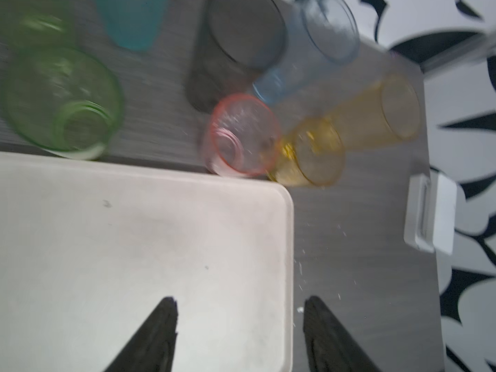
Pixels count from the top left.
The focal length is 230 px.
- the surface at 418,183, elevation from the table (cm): 2.9
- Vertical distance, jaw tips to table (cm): 21.3
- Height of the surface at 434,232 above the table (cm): 6.1
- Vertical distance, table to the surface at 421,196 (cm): 3.6
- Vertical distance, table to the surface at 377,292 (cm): 0.0
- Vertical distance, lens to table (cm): 30.4
